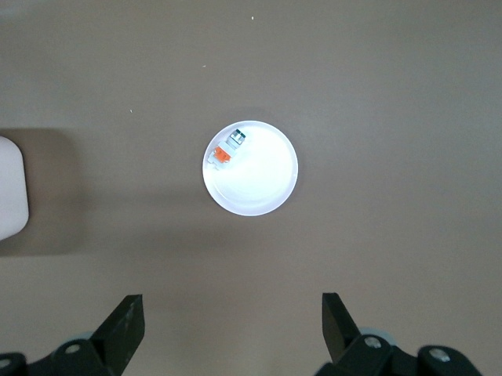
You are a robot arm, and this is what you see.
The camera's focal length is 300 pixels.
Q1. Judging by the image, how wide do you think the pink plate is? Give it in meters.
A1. 0.185m.

